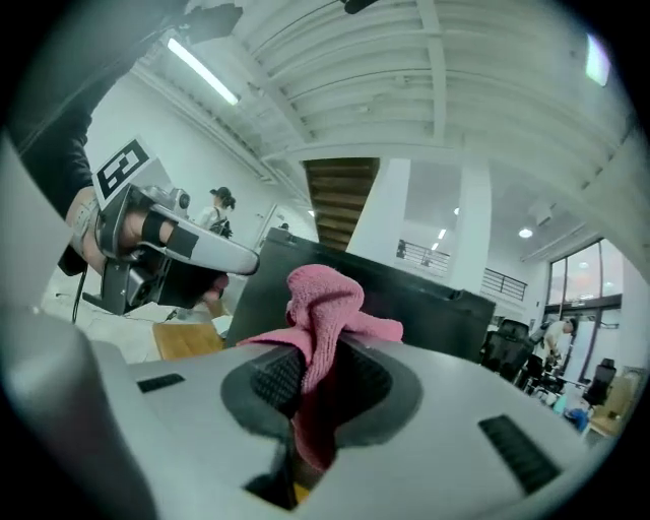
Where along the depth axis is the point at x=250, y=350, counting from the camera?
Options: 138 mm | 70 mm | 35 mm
70 mm
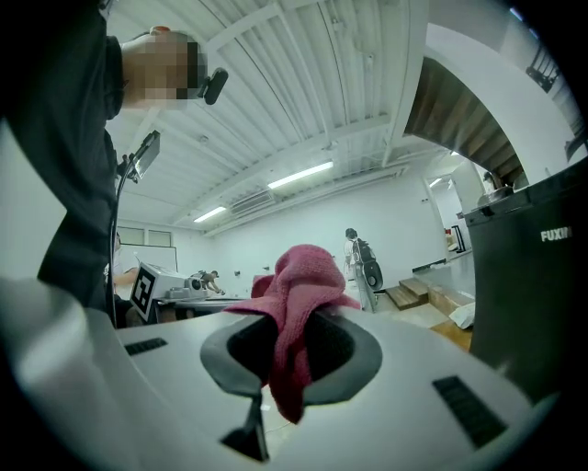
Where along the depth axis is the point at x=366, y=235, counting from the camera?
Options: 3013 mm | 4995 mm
3013 mm
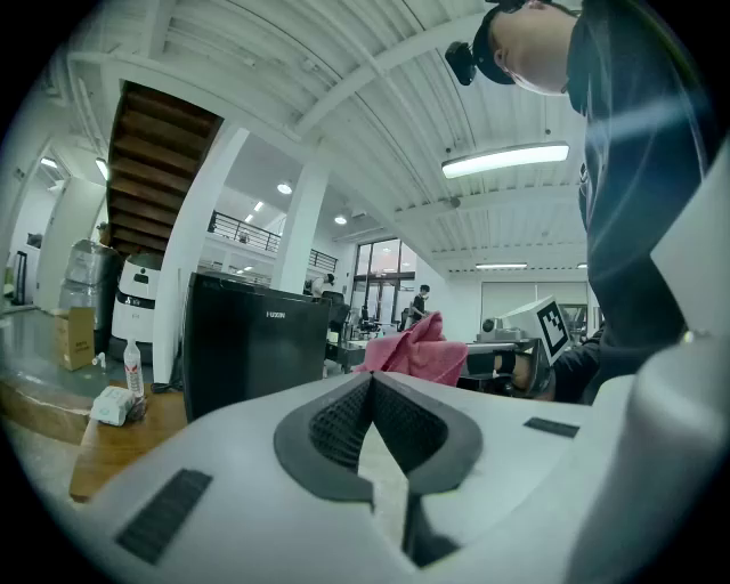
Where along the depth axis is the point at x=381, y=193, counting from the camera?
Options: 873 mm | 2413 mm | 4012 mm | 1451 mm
2413 mm
